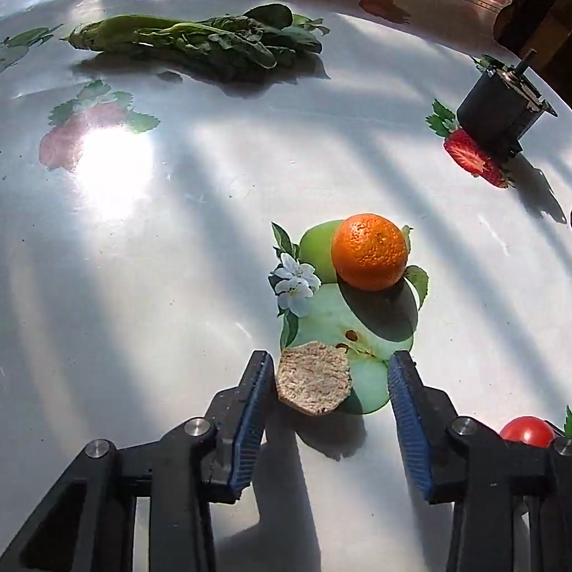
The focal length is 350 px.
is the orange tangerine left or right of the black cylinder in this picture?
Left.
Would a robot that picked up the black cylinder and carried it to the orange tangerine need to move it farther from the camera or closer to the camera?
Closer.
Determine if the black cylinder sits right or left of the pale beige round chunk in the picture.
Right.
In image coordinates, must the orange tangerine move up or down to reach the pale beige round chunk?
Down.
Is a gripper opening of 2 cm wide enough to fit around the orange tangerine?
No.
